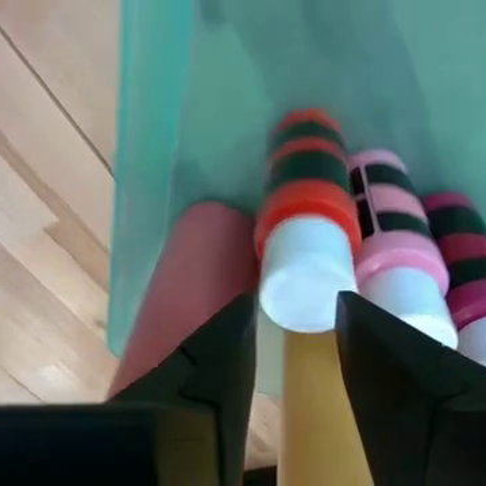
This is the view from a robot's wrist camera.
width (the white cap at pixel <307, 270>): 2.3 cm
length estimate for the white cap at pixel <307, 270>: 3.3 cm
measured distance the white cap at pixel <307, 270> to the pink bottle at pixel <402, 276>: 4.7 cm
